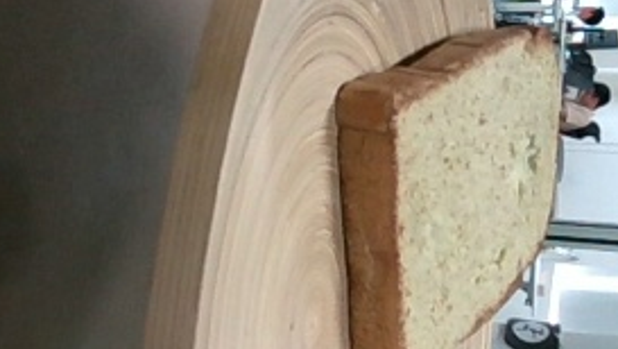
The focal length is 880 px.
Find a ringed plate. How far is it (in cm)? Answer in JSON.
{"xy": [275, 218], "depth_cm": 21.2}
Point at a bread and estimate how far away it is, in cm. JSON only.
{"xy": [453, 207], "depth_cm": 28.6}
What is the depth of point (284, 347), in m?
0.223
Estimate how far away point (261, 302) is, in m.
0.207
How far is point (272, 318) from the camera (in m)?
0.215
